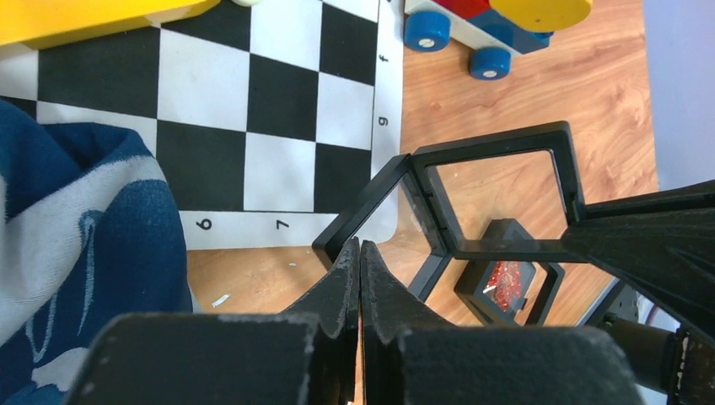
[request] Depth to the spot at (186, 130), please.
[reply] 6.1 in
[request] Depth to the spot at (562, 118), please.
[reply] 13.7 in
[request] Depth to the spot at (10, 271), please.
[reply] 3.3 in
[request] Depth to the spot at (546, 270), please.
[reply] 11.5 in
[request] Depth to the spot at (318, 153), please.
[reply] 7.6 in
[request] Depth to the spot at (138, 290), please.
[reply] 4.4 in
